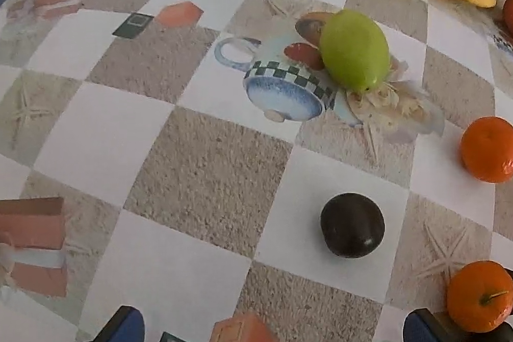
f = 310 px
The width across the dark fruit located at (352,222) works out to 3 centimeters.
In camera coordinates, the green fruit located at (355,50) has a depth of 14 centimeters.
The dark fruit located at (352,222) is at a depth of 13 centimeters.
